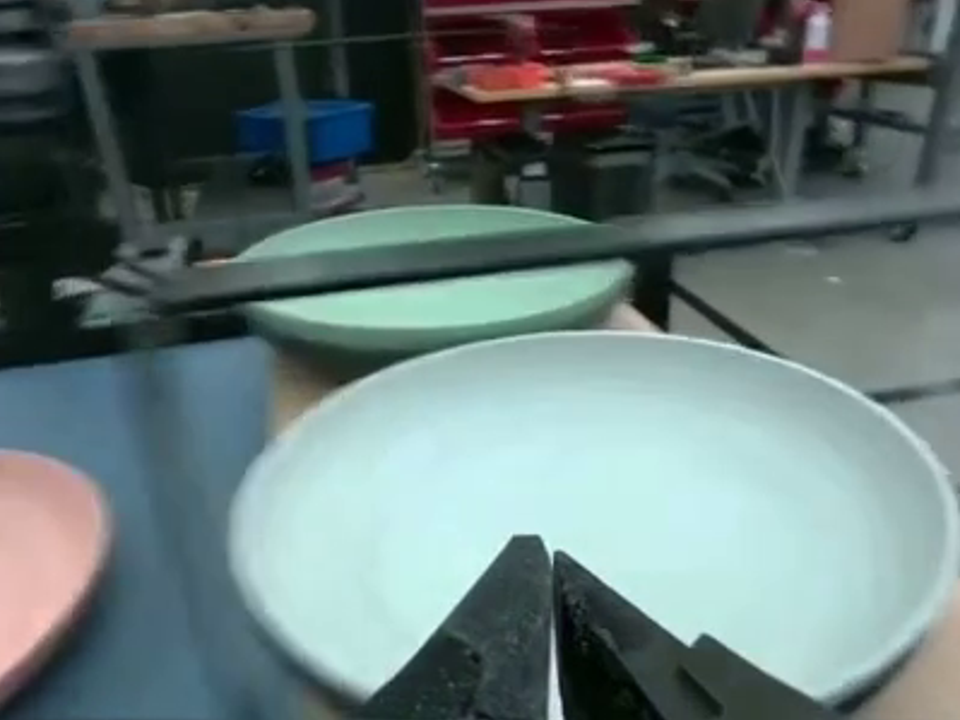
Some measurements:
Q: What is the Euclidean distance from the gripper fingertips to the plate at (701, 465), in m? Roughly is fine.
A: about 0.19 m
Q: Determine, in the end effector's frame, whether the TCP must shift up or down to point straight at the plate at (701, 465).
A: down
